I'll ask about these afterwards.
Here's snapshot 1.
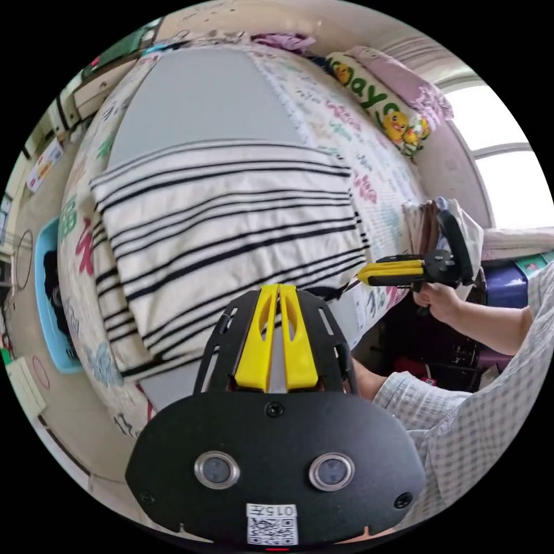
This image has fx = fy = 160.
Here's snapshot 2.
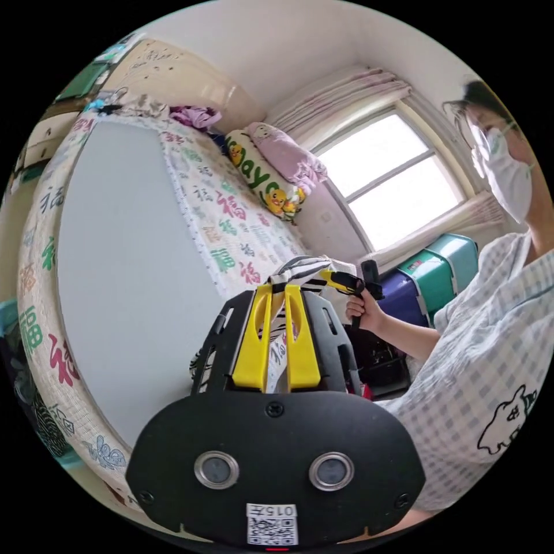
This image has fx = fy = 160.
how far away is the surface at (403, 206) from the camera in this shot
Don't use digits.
One hundred eleven centimetres

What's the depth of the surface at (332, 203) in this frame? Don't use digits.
One hundred twenty-five centimetres

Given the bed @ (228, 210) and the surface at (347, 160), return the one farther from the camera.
The surface at (347, 160)

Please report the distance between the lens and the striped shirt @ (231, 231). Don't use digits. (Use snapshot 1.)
Twenty centimetres

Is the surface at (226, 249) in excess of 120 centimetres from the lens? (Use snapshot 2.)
No

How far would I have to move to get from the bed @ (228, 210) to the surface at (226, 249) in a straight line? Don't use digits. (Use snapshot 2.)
Twenty-four centimetres

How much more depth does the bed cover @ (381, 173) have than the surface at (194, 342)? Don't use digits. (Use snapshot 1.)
Twenty-three centimetres

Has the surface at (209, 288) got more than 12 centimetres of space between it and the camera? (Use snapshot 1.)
Yes

